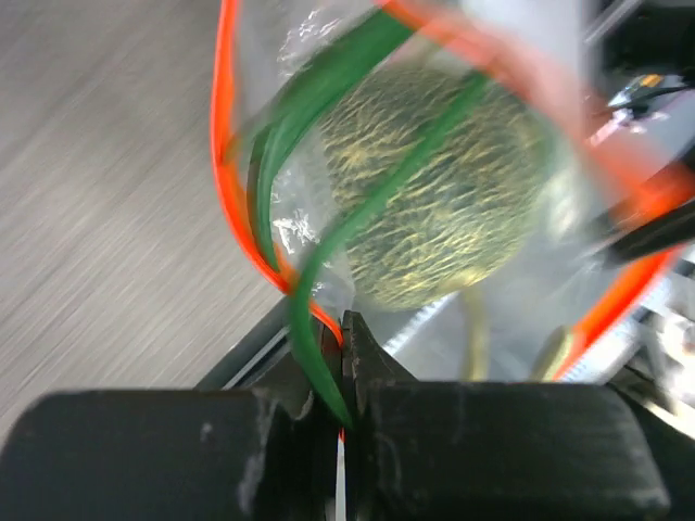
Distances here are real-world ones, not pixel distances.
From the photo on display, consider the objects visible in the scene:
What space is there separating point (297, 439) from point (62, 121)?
1.016 feet

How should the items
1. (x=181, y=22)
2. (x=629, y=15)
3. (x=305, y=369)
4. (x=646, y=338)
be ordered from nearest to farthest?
(x=305, y=369)
(x=181, y=22)
(x=629, y=15)
(x=646, y=338)

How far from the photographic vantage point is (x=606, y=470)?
30 millimetres

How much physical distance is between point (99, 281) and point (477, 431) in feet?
1.17

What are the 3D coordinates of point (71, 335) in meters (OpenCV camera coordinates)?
(-0.220, 0.058, 0.335)

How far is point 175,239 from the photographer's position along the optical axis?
1.113 feet

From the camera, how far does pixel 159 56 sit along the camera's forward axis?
0.927 ft

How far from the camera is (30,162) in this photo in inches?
10.87

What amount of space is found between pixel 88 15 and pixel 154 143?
83 millimetres

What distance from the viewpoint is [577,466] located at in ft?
0.10

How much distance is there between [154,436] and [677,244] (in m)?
0.12

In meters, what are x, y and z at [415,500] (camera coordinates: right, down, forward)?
(0.005, 0.016, 0.029)

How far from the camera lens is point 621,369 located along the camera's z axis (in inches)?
31.93

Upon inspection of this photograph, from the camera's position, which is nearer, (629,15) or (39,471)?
(39,471)

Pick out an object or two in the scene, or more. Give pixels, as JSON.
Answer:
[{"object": "orange-red zipper", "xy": [219, 165]}]

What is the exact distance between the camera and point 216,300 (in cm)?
37.8

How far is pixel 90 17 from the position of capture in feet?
0.85

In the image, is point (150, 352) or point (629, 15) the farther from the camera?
point (629, 15)
